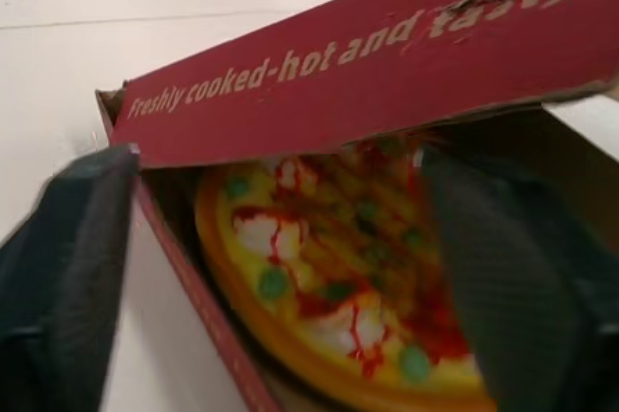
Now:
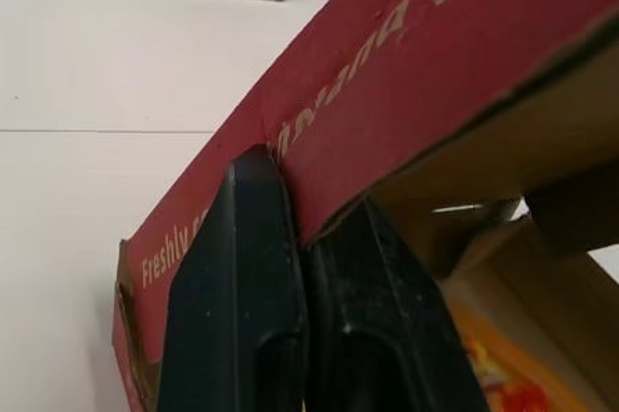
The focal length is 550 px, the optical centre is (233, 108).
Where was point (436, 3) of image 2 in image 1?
on the gripper
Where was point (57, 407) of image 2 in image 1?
hidden
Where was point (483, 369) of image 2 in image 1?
hidden
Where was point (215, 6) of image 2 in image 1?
out of view
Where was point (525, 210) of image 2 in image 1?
hidden
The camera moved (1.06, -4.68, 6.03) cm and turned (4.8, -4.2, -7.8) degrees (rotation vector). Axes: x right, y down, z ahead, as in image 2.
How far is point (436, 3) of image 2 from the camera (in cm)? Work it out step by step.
Match in image 1: it moves with the camera, so can't triangulate
Depth by eye ≈ 6.6 cm
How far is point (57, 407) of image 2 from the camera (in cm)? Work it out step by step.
Match in image 1: hidden, so can't triangulate
Depth by eye ≈ 17.5 cm
